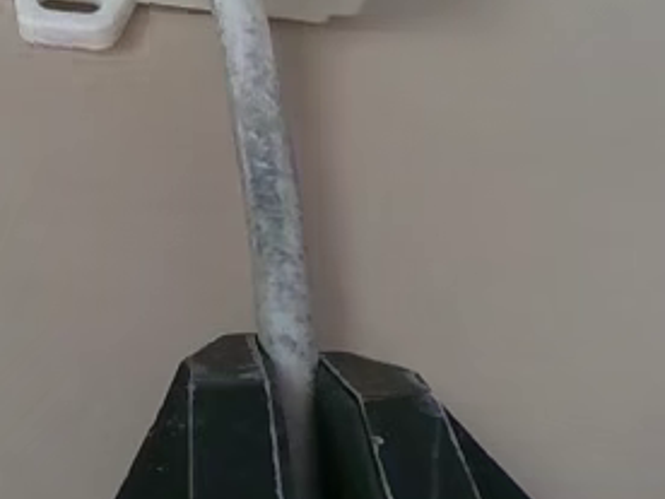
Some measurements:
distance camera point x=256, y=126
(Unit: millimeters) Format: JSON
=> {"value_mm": 97}
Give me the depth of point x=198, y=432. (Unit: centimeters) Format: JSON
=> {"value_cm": 7.2}
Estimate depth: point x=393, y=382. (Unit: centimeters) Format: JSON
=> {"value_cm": 8.2}
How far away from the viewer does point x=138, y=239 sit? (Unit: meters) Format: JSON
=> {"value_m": 0.111}
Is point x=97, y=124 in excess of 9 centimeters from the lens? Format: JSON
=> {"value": true}
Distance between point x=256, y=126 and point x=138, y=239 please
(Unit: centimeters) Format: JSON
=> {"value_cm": 2.3}
